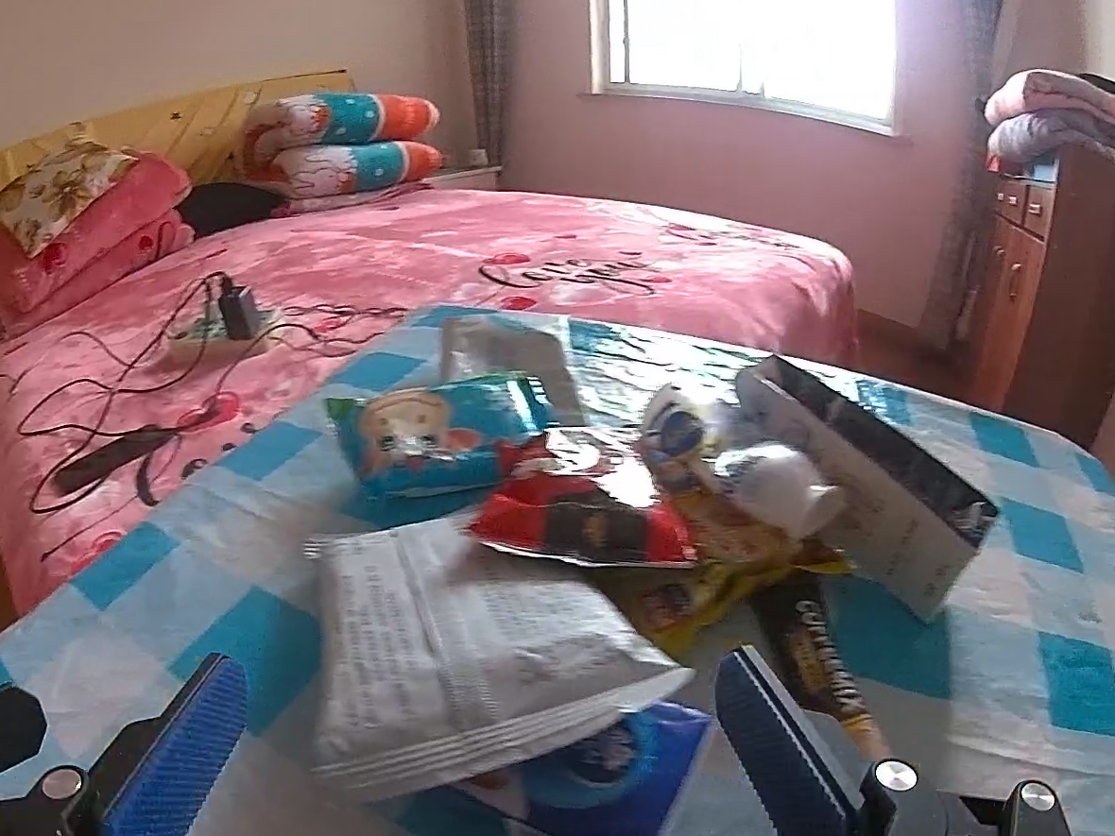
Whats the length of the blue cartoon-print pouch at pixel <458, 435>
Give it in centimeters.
10.6 cm
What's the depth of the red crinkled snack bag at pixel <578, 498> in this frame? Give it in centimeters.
19.8 cm
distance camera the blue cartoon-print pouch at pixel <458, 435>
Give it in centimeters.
27.5 cm
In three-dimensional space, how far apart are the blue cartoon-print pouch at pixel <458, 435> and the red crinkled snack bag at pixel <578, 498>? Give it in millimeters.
94 mm
